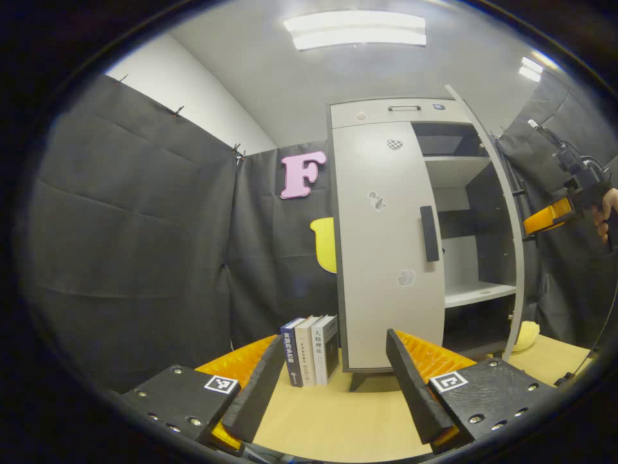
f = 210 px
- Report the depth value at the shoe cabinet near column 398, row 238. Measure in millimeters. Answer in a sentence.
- The distance between the lens and the shoe cabinet near column 398, row 238 is 468 millimeters.
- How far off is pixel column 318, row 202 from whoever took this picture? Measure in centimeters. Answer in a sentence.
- Pixel column 318, row 202 has a depth from the camera of 113.0 centimeters.
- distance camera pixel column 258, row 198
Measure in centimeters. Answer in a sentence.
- The depth of pixel column 258, row 198 is 124.1 centimeters.
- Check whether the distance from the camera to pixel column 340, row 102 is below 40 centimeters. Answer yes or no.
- no
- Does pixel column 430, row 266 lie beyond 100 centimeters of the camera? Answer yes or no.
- no
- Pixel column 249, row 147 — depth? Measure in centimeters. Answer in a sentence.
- Relative to the camera, pixel column 249, row 147 sits at a depth of 211.9 centimeters.
